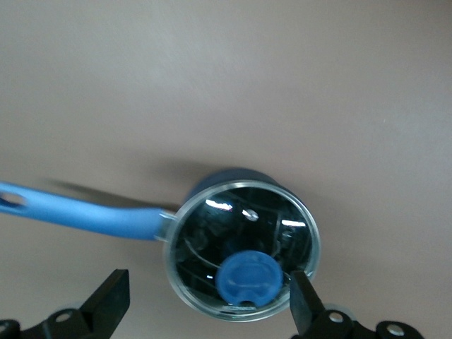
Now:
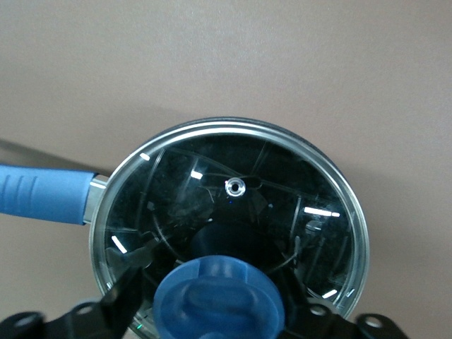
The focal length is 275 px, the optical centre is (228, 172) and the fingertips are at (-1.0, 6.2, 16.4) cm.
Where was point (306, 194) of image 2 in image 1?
[283, 212]
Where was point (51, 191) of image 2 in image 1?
[141, 222]
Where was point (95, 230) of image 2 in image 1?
[171, 245]
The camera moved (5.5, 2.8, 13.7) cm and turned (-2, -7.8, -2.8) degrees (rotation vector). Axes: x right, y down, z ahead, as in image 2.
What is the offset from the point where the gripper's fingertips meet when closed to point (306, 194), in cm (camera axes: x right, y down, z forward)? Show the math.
Same point in image 1: (283, 212)
Lens distortion: small
Without the rotation = (283, 212) rotated by (2, 7.8, 2.8) degrees = (321, 207)
Parallax in x = 321 - 306 = 15 px
Pixels from centre = 321 - 228 = 93 px
Depth = (focal length × move right - pixels from centre × move ahead) / parallax = (275 × 5.5 - 93 × 13.7) / 15 = (1512.5 - 1274.1) / 15 = 238.4 / 15 = 15.9 cm
Right of the camera = (x - centre x) × depth / focal length = (306 - 228) × 15.9 / 275 = 4.5 cm
Down from the camera = (y - centre y) × depth / focal length = (194 - 172) × 15.9 / 275 = 1.3 cm
Offset = (right, down, depth) - fingertips = (4.5, 1.3, 15.9) - (-1.0, 6.2, 16.4) = (5.5, -4.9, -0.5) cm
Would closing now pinch that exact spot? no
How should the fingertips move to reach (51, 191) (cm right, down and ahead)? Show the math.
Same point in image 1: (141, 222)
Lens distortion: small
Without the rotation = (141, 222) rotated by (2, 7.8, 2.8) degrees = (179, 207)
Parallax in x = 179 - 51 = 128 px
Pixels from centre = 179 - 228 = -49 px
Depth = (focal length × move right - pixels from centre × move ahead) / parallax = (275 × 5.5 - (-49) × 13.7) / 128 = (1512.5 - (-671.3)) / 128 = 2183.8 / 128 = 17.1 cm
Right of the camera ≈ -11.2 cm
Down from the camera ≈ 1.2 cm
Offset = (right, down, depth) - fingertips = (-11.2, 1.2, 17.1) - (-1.0, 6.2, 16.4) = (-10.2, -5.0, 0.7) cm
Would closing now pinch that exact spot? no
